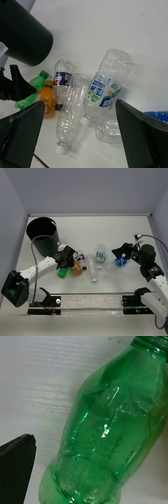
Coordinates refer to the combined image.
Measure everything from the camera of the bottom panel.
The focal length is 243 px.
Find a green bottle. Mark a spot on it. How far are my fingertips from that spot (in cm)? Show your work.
Where the fingertips would meet: pixel (102, 439), depth ≈ 14.9 cm
Green bottle: pixel (110, 421), depth ≈ 14.5 cm
Forward = object depth - fingertip depth = 14.5 - 14.9 = -0.4 cm
Right of the fingertips ≈ 0.5 cm
Down from the fingertips ≈ -1.1 cm
Distance = √(forward² + right² + down²) = √((-0.4)² + 0.5² + (-1.1)²) = 1.3 cm
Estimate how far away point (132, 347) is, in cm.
14.6
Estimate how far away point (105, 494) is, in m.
0.164
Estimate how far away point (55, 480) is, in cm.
16.7
